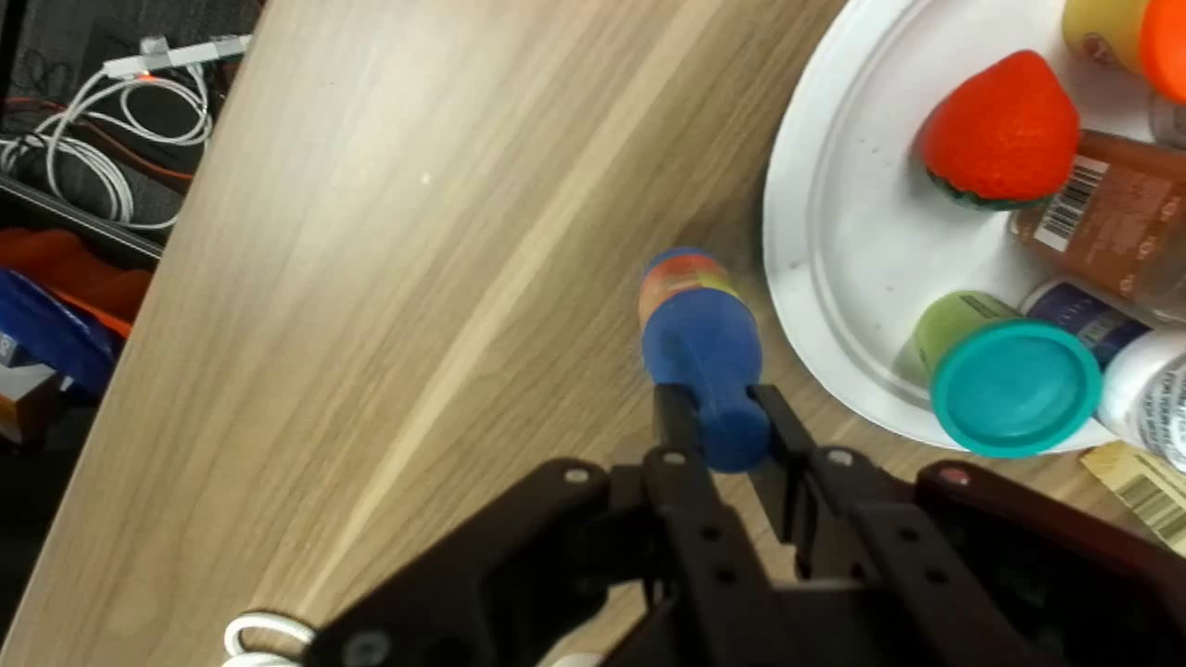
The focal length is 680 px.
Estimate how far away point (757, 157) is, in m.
0.252
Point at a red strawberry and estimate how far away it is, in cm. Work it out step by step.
Location: (1003, 130)
Edge pixels: (964, 81), (1042, 205)
Apparent span = √((1042 − 964)² + (205 − 81)²) = 146 px
Actual span ≈ 4.7 cm
Distance = focal length × actual span / apparent span = 680 × 4.7 / 146 = 21.9 cm
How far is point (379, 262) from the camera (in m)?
0.274
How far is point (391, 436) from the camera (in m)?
0.311
